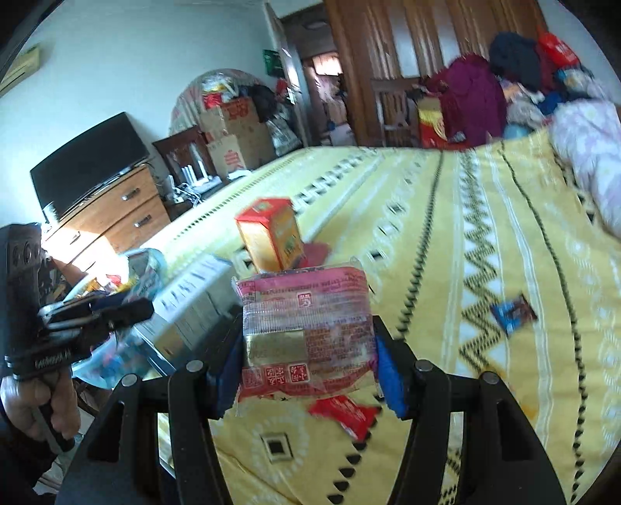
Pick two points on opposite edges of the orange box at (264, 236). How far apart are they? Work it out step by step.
True size ≈ 9.9 cm
Endpoints: (244, 242), (297, 227)
Size in pixels = sqrt((297 - 244)^2 + (242 - 227)^2) = 55 px
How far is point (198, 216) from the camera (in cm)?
81.8
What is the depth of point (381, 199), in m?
0.656
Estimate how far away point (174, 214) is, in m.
1.385
